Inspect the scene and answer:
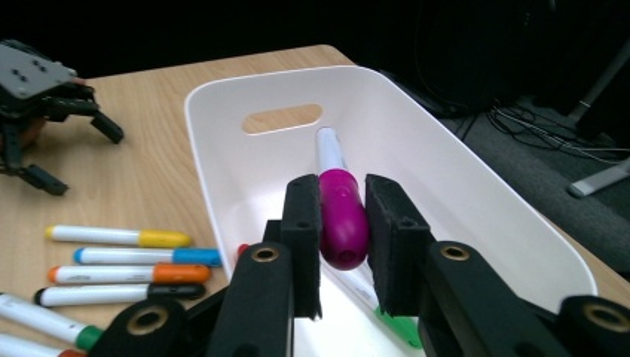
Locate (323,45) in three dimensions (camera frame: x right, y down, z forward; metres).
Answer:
(0.019, -0.281, 0.682)

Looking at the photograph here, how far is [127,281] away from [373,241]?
27.5 cm

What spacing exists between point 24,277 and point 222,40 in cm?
87.9

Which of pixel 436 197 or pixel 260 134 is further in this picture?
pixel 260 134

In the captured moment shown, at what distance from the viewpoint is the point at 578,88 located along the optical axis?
67.55 inches

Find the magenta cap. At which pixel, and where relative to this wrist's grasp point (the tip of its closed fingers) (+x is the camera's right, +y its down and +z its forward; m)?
(342, 219), offset (-0.001, 0.005, -0.020)

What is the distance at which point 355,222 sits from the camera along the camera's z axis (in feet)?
0.302

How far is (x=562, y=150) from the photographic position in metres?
1.597

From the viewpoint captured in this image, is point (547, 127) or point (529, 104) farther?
point (529, 104)

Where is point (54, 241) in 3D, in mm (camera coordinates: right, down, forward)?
(-252, 61, 311)

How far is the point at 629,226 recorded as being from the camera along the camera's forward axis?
1281 mm

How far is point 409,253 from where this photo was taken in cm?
7.4

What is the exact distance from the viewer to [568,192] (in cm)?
138.5

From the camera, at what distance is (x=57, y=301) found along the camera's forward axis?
0.262 metres

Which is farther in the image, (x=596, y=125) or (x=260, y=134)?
(x=596, y=125)

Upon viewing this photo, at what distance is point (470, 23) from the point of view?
132.2cm

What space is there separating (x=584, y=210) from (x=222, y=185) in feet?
5.154

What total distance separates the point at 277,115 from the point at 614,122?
1.909 meters
